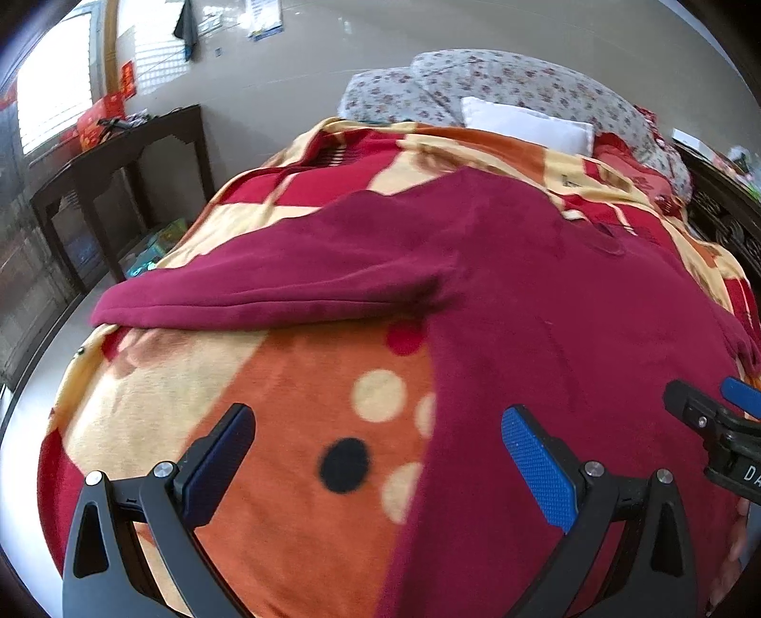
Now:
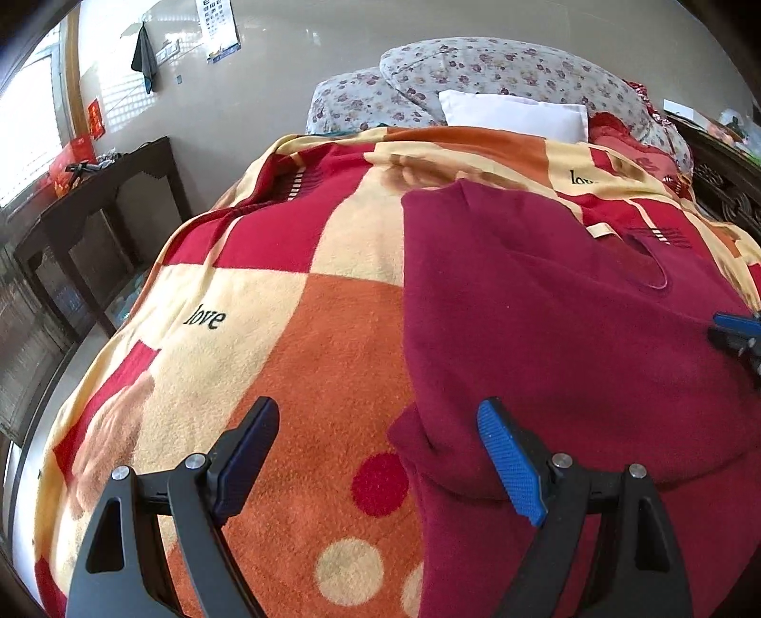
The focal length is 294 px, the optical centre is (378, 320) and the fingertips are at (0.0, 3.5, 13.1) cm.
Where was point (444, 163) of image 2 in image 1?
[461, 155]
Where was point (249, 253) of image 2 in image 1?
[306, 198]
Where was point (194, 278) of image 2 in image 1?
[254, 212]
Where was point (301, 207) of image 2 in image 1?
[347, 172]
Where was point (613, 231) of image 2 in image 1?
[585, 219]
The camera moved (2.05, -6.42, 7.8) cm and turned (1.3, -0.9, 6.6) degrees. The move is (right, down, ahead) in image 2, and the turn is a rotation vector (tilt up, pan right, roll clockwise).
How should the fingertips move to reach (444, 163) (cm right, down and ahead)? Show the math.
In image 1: (461, 155)
Lens distortion: too large to triangulate
Depth by eye: about 28.2 cm
Right of the camera: about 7.2 cm
Down from the camera: about -17.2 cm
From the fingertips = (right, down, depth) - fingertips = (7.2, -17.2, 28.2) - (0.0, 3.5, 13.1) = (7.2, -20.7, 15.1) cm
Between the fingers? no
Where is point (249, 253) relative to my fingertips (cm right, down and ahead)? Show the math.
In image 1: (306, 198)
Lens distortion: small
Without the rotation = (306, 198) rotated by (-1.3, 0.9, -6.6) degrees = (299, 215)
Shift in x = 299 - 249 = 50 px
Pixels from centre = 299 - 378 = -79 px
Depth = (focal length * move right - pixels from centre * move ahead) / shift = (294 * 2.05 - (-79) * 7.8) / 50 = (602.7 - (-616.2)) / 50 = 1218.9 / 50 = 24.4 cm
Right of the camera: about -11.8 cm
Down from the camera: about -6.1 cm
From the fingertips = (right, down, depth) - fingertips = (-11.8, -6.1, 24.4) - (0.0, 3.5, 13.1) = (-11.8, -9.6, 11.3) cm
Between the fingers? no
